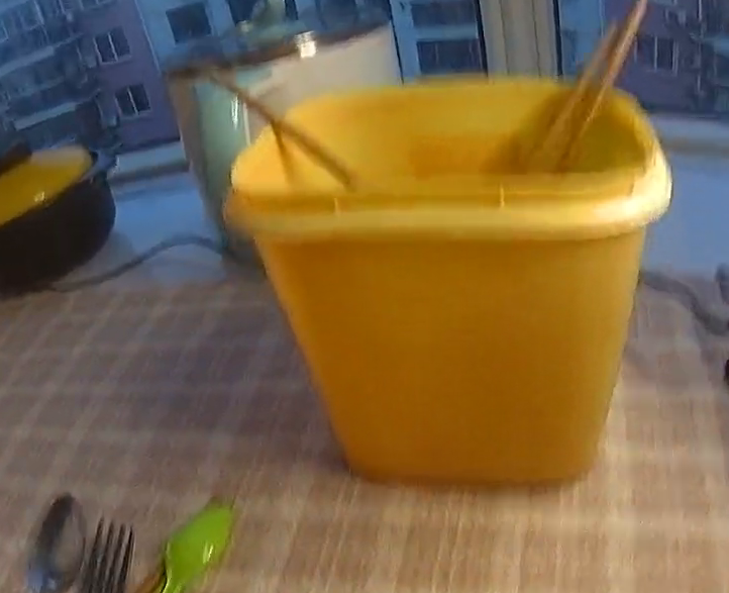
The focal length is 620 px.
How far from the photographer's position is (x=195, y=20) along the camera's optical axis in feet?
1.922

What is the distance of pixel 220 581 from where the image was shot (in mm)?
233

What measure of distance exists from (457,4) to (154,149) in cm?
36.2

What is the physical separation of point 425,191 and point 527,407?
0.300ft

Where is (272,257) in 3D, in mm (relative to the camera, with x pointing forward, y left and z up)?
(199, 29, 13)

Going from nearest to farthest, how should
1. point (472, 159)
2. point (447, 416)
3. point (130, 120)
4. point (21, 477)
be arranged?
point (447, 416) < point (472, 159) < point (21, 477) < point (130, 120)

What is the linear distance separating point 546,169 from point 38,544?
28.9 centimetres

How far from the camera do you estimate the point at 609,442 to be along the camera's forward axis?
0.261 m

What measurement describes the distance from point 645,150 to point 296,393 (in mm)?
211

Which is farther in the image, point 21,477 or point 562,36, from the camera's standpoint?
point 562,36

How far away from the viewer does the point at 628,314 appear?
0.199m

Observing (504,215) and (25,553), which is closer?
(504,215)

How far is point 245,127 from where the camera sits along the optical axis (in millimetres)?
357

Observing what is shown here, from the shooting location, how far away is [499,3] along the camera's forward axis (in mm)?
490

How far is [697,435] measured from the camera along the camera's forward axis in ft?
0.842

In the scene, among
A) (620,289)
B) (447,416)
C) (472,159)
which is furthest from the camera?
(472,159)

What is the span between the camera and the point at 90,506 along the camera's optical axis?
28.0cm

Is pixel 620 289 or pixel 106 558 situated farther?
pixel 106 558

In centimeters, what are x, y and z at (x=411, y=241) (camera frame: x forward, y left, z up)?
(17.6, -1.3, 1.6)

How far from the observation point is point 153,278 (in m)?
0.457

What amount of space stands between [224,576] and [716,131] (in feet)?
1.844

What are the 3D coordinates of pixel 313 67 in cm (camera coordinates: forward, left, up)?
(37.6, 3.0, 14.7)

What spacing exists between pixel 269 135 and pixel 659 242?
0.955 feet
